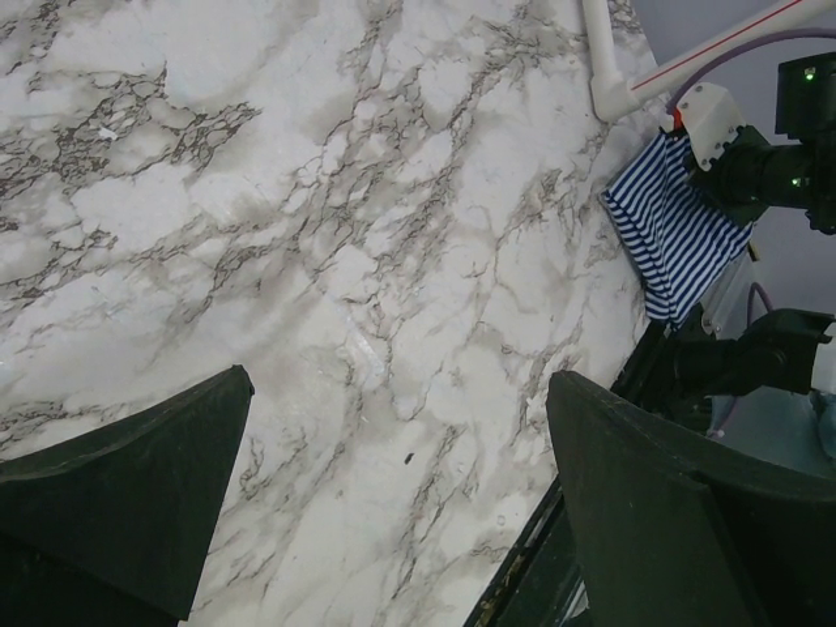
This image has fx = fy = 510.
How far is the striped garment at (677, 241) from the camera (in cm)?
59.7
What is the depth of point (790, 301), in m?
0.78
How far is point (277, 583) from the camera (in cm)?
30.0
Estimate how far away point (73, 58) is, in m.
0.27
